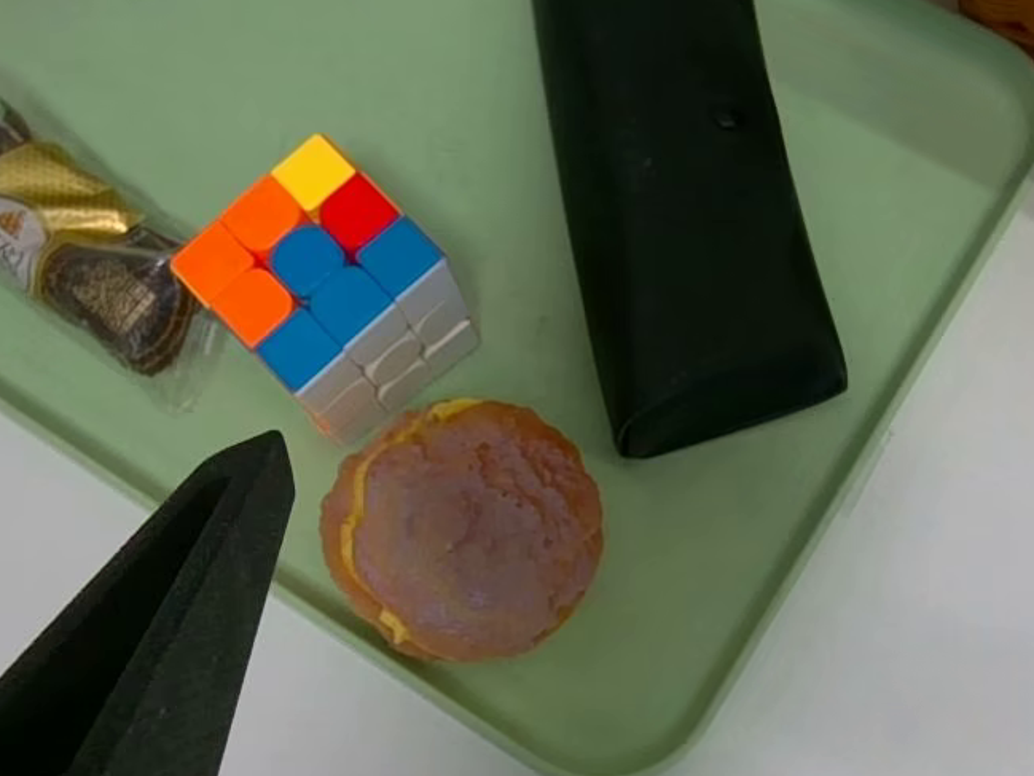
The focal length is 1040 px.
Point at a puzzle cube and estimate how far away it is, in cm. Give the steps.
Position in the image: (319, 273)
Opposite edges: (262, 360), (410, 220)
Span in pixels = sqrt((410 - 262)^2 + (360 - 220)^2) = 204 px
True span ≈ 5.5 cm
Depth = focal length * true span / span in pixels = 1040 * 5.5 / 204 = 28.0 cm
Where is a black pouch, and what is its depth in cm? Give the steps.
Position in the image: (708, 316)
Opposite edges: (565, 198), (783, 145)
Span in pixels = sqrt((783 - 565)^2 + (198 - 145)^2) = 224 px
True span ≈ 6.6 cm
Depth = focal length * true span / span in pixels = 1040 * 6.6 / 224 = 30.6 cm
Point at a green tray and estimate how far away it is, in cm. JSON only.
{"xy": [206, 42], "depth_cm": 36.1}
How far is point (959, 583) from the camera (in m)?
0.30
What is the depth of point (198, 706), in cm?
9.1
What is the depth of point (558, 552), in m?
0.27
